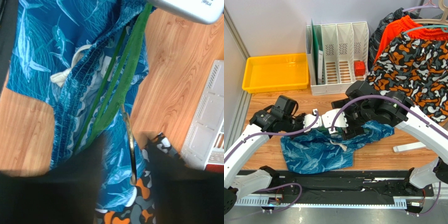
Does the end effector need a leftward or rightward shift to align with the white drawstring seen at (x=60, y=77)?
=> Should be left.
Give the horizontal offset in the image from the fingertips to the shorts seen at (x=45, y=51). Answer in inches. A rough figure will do.
=> Roughly 5 inches left.
remaining TCP advance to the white drawstring seen at (x=60, y=77), in inches? A rough figure will do.
=> The white drawstring seen at (x=60, y=77) is 7 inches ahead.
how far do the fingers have to go forward to get to the shorts seen at (x=45, y=51)
Answer in inches. A rough figure will do.
=> About 8 inches along the axis.
